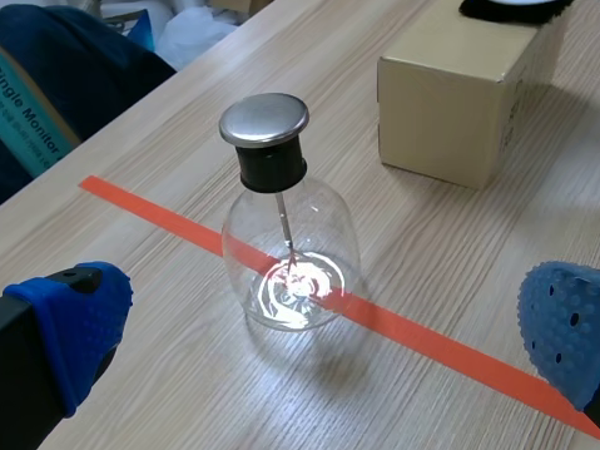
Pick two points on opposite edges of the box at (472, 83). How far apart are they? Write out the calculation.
True span ≈ 11.2 cm
Edge pixels: (392, 45), (519, 106)
Span in pixels = sqrt((519 - 392)^2 + (106 - 45)^2) = 141 px
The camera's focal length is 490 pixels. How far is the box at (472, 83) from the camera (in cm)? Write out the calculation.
Distance from the camera = focal length * true span / span in pixels = 490 * 11.2 / 141 = 38.9 cm
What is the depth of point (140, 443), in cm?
32.3
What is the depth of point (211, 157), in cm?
51.2
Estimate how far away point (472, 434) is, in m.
0.29
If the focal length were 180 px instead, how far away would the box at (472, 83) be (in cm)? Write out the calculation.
Distance from the camera = focal length * true span / span in pixels = 180 * 11.2 / 141 = 14.3 cm
